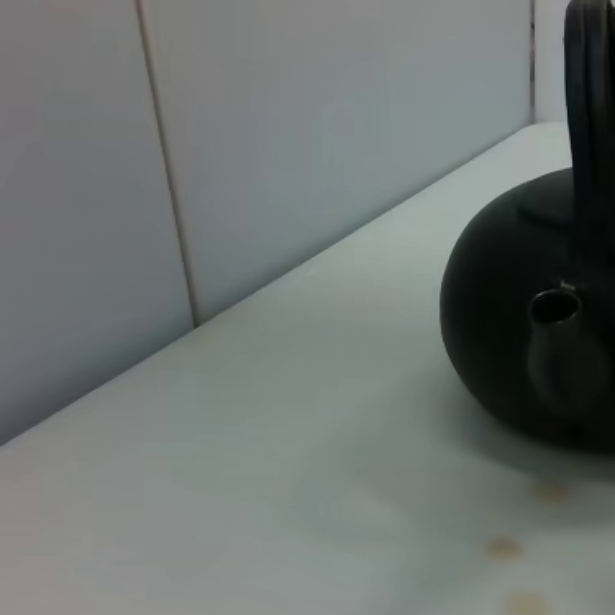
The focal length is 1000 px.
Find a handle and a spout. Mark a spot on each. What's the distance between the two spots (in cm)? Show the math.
Handle: pixel (610, 151), depth ≈ 32.4 cm
Spout: pixel (571, 368), depth ≈ 32.9 cm
Difference in the image plane ≈ 7.1 cm
Depth difference = 32.9 - 32.4 = 0.5 cm
Straight-line distance = √(difference in the image plane² + depth difference²) = √(7.1² + 0.5²) = 7.1 cm
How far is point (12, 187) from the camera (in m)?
0.408
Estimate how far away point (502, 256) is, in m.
0.356
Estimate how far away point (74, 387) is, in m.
0.460
